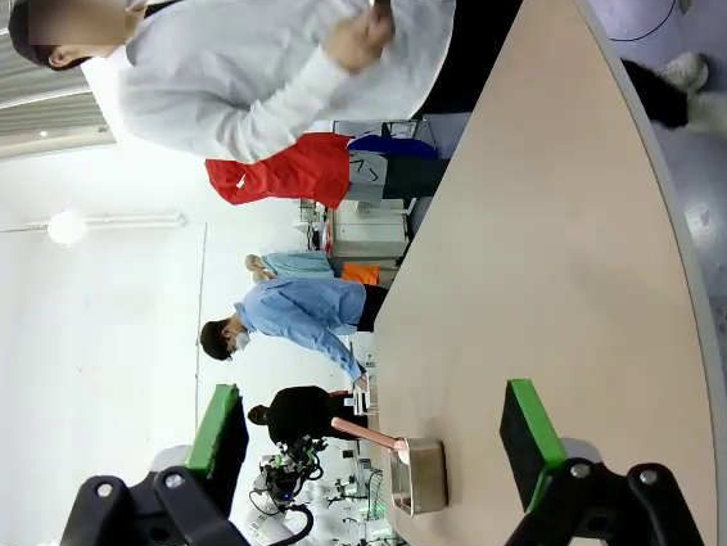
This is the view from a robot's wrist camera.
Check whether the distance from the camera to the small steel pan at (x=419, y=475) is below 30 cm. no
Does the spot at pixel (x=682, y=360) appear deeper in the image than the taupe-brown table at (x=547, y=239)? no
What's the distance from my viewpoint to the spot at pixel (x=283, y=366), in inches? 176.5 in
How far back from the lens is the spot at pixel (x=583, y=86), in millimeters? 292 mm
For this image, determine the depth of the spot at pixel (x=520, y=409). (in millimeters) 119 mm
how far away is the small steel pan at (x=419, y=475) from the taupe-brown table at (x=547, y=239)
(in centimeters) 41.8 cm
